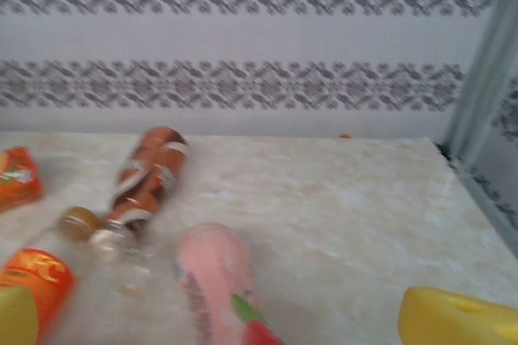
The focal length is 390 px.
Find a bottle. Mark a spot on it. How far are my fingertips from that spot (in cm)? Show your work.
Where the fingertips would meet: pixel (219, 307), depth ≈ 9.3 cm
Bottle: pixel (50, 264), depth ≈ 31.1 cm
Forward = object depth - fingertip depth = 31.1 - 9.3 = 21.8 cm
Right of the fingertips ≈ -13.4 cm
Down from the fingertips ≈ 4.9 cm
Total distance = √(forward² + right² + down²) = √(21.8² + (-13.4)² + 4.9²) = 26.1 cm
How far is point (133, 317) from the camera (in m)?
0.33
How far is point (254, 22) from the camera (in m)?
0.49
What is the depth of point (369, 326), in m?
0.32
